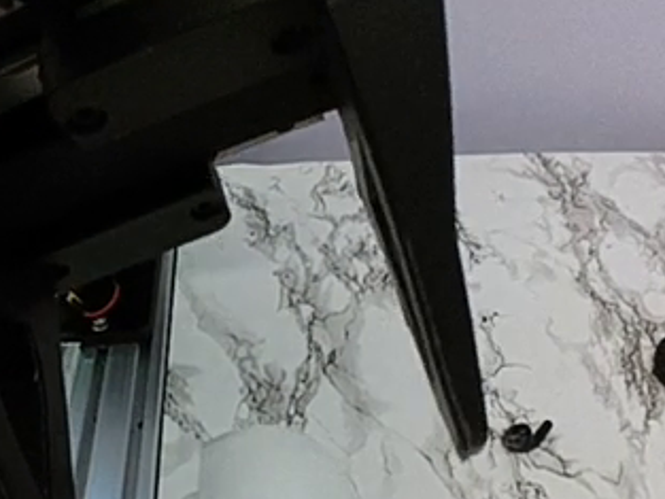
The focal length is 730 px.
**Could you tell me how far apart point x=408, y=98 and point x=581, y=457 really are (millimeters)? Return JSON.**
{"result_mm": 338}

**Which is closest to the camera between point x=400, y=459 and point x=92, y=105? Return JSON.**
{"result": "point x=92, y=105"}

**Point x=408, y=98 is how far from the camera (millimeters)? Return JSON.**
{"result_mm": 114}

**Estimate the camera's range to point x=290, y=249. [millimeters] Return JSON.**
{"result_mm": 570}

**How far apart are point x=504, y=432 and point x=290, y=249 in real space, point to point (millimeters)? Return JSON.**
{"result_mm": 236}

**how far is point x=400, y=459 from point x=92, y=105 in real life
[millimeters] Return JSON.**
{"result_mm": 317}

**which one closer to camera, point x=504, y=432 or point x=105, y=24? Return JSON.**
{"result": "point x=105, y=24"}

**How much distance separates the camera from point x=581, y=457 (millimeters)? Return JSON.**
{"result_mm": 393}

